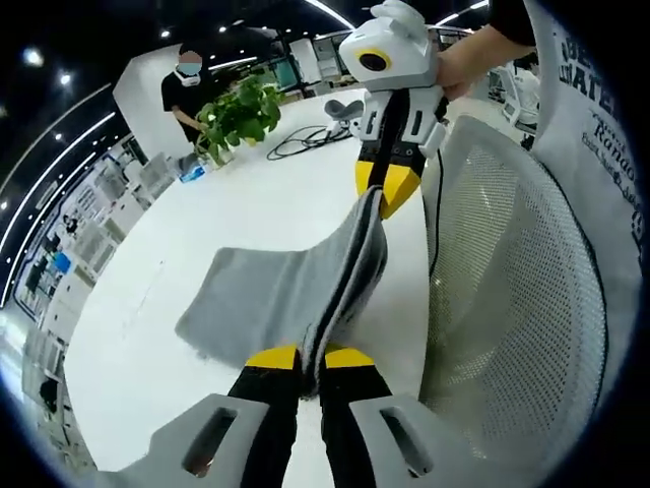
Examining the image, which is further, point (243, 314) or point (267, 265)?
point (267, 265)

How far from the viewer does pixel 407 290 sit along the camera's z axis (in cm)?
25.7

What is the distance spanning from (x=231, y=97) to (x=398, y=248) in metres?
0.72

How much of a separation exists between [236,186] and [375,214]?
1.871ft

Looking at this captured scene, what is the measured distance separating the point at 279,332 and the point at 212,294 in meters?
0.15

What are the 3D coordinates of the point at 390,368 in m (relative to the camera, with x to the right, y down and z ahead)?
(0.076, 0.132, 0.199)

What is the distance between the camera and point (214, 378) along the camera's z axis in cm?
23.5

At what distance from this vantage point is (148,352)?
286 millimetres

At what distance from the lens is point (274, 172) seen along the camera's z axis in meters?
0.60

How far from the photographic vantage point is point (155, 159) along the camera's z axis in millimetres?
2083

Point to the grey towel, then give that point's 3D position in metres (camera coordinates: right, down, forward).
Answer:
(295,295), at (-0.035, 0.067, 0.294)

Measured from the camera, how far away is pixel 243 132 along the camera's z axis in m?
0.63

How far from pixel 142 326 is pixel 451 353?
0.56 m

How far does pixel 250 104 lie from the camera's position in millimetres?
574

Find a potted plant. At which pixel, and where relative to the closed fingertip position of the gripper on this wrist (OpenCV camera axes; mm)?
[242, 114], offset (-261, -498, 469)

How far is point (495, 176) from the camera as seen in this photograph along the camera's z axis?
185mm

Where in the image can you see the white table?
(152,376)

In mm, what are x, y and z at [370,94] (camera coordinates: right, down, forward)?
(54, -164, 184)

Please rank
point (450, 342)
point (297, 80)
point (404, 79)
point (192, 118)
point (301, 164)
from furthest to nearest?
point (297, 80)
point (192, 118)
point (301, 164)
point (450, 342)
point (404, 79)

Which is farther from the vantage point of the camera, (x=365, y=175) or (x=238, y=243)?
(x=238, y=243)
